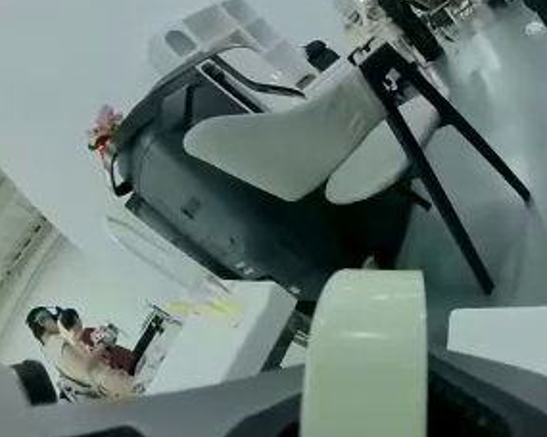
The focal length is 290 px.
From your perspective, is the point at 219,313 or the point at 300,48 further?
the point at 300,48

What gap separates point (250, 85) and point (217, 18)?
72.83 inches

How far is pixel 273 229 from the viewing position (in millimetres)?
951

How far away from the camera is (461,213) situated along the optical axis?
89.0cm

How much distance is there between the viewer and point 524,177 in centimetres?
69.8

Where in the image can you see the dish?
(365,395)

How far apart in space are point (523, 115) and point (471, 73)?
1.114m

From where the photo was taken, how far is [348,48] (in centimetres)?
304.9

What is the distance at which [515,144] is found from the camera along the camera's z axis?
2.717 ft

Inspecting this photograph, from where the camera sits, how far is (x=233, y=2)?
2464 mm

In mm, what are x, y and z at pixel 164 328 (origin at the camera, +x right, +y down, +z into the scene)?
(-649, 611, 1724)

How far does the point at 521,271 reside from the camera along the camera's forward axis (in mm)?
546

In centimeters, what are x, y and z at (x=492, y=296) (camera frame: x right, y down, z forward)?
(54.6, 22.0, 59.3)

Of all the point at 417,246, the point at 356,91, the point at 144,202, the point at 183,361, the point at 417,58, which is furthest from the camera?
the point at 417,58

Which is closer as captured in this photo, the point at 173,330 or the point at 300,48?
the point at 173,330

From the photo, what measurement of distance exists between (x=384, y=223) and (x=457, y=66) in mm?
2078

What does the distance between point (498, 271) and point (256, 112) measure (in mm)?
938

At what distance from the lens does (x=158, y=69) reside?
235.6 cm
